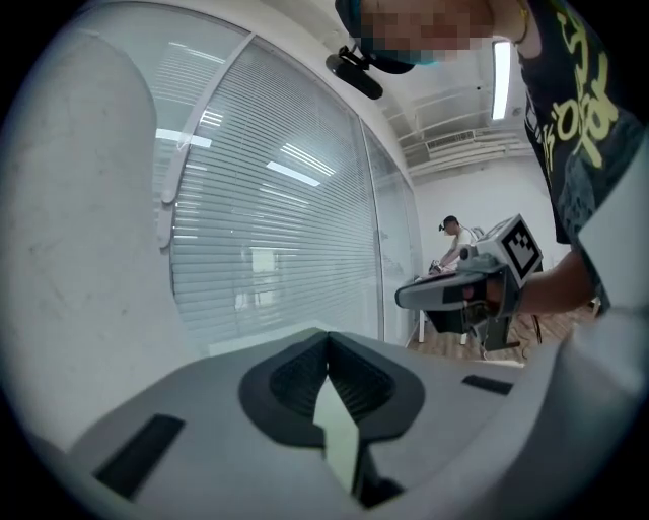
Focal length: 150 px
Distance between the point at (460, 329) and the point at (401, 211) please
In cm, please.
136 centimeters.
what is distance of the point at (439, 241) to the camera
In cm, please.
205 centimeters.
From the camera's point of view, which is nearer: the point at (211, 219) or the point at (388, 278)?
The point at (211, 219).
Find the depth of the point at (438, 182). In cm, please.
205 centimeters.
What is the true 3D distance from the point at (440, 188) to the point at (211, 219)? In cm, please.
298 centimeters.
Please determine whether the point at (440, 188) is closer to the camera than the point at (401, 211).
No.
